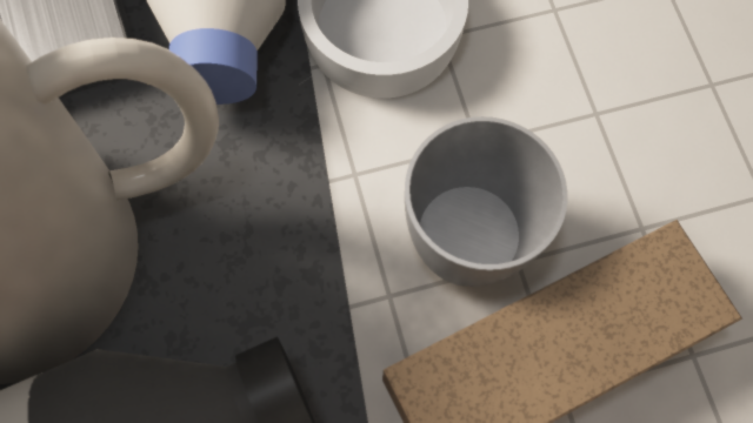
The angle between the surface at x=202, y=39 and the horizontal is 3 degrees.
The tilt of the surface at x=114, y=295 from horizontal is 87 degrees.
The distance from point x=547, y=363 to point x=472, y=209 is 65 mm.
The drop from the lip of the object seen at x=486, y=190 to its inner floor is 44 mm.
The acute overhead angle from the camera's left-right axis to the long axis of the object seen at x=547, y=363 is 27 degrees.
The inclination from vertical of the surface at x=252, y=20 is 26 degrees.
